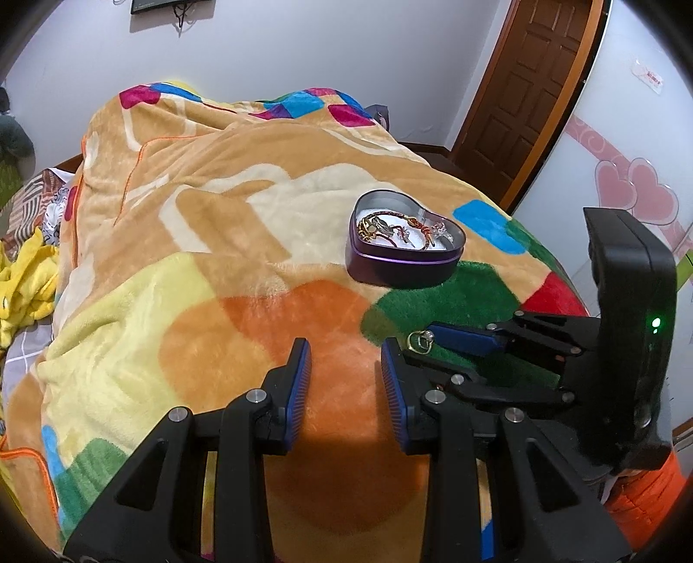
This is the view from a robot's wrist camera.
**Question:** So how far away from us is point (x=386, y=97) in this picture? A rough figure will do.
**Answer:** 145 cm

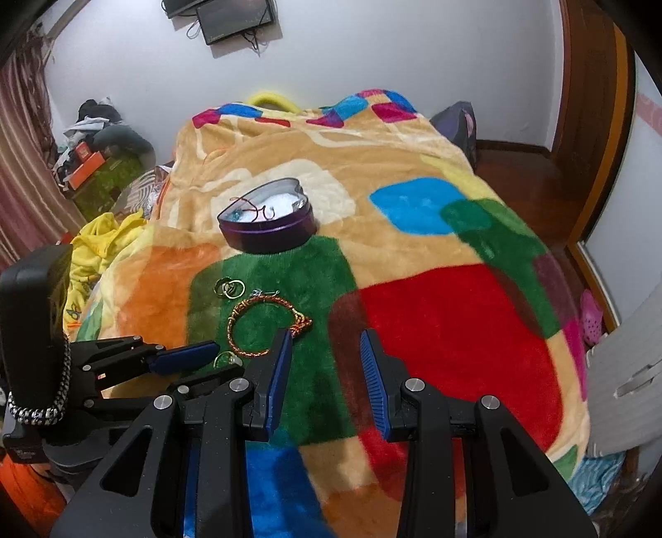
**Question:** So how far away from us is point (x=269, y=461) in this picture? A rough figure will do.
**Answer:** 12 cm

